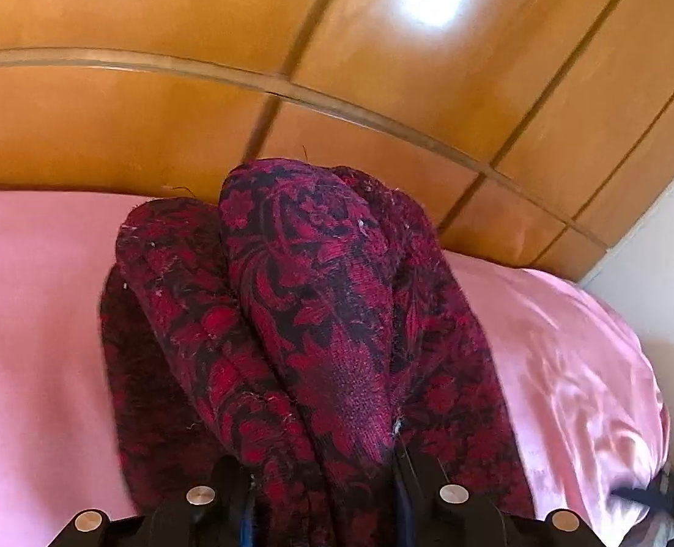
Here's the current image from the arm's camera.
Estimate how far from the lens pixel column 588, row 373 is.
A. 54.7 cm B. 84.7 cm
A. 54.7 cm
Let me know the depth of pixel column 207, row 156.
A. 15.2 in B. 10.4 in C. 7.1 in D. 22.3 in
A. 15.2 in
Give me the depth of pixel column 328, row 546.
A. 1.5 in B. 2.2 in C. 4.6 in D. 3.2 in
D. 3.2 in
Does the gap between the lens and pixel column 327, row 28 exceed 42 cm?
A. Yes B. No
B. No
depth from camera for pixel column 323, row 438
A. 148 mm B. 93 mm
B. 93 mm
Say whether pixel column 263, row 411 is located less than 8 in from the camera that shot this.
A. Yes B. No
A. Yes
